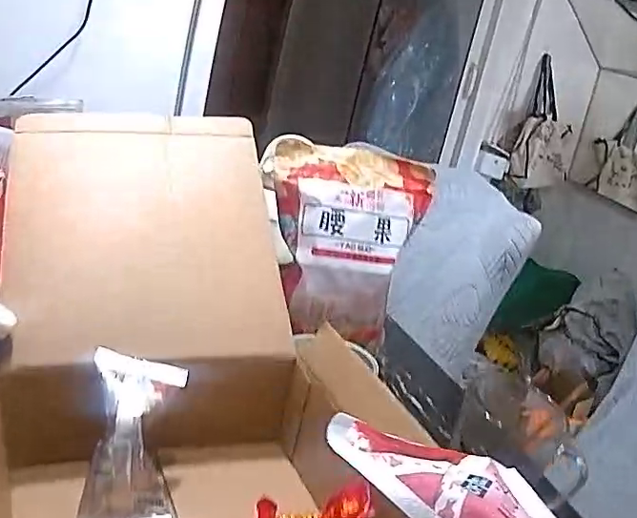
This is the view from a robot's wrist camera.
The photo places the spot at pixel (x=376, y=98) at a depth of two hundred thirty-three centimetres.
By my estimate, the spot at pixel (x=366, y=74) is two hundred eighty-three centimetres from the camera.
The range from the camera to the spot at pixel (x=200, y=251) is forty-eight centimetres.
